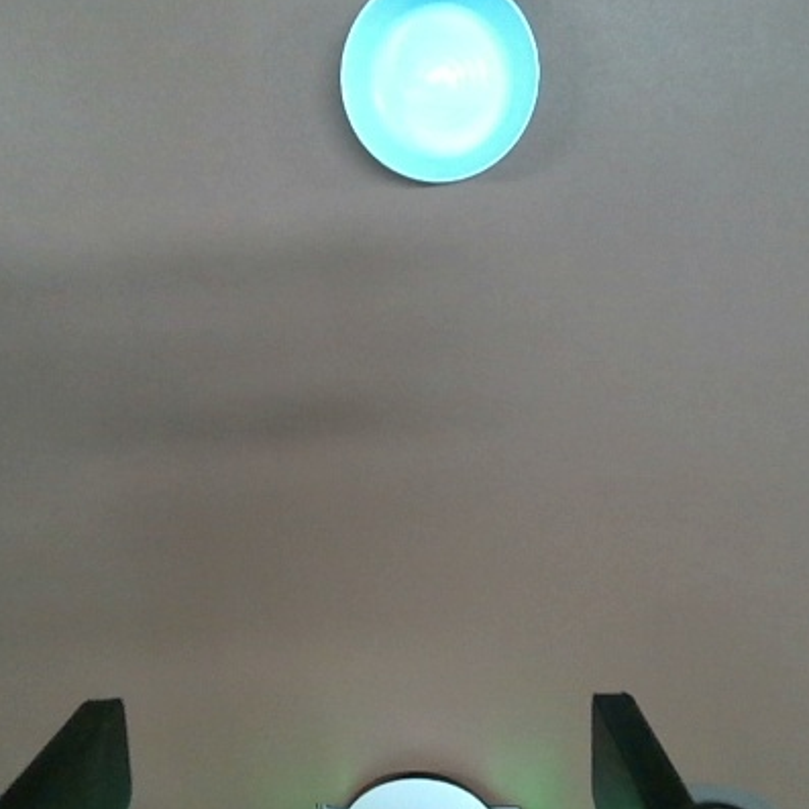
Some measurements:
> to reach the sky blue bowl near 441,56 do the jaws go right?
yes
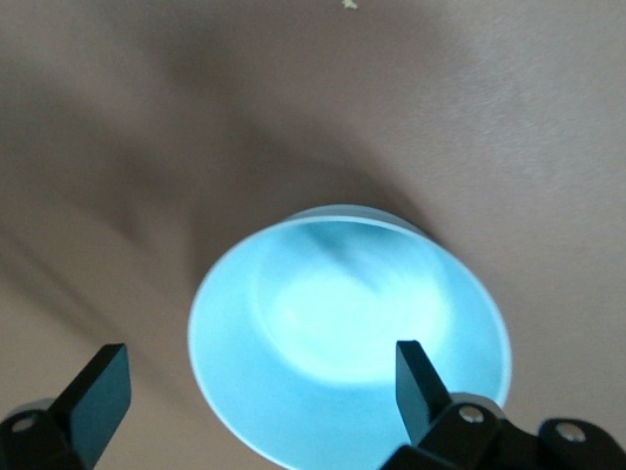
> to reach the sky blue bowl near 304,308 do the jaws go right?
yes
